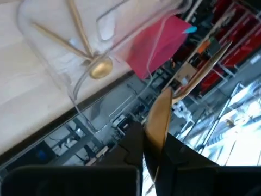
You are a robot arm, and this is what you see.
**Question:** In this picture, how far from the camera is the spot at pixel 96,147, in feet? No need to be exact. Leave out the unit.
**Answer:** 9

**Question:** In this picture, how far from the camera is the spot at pixel 249,69, in feet? No need to be exact. Leave out the unit.
**Answer:** 13

**Question:** In this picture, how far from the camera is the spot at pixel 233,110, in feet? No need to be exact. Leave out the unit.
**Answer:** 15

**Question:** In this picture, how far from the camera is the spot at pixel 208,97, in feet? No need to be exact. Leave out the unit.
**Answer:** 16

**Question:** In this picture, how far from the camera is the spot at pixel 201,137, in feet? No need to be exact. Leave out the unit.
**Answer:** 17

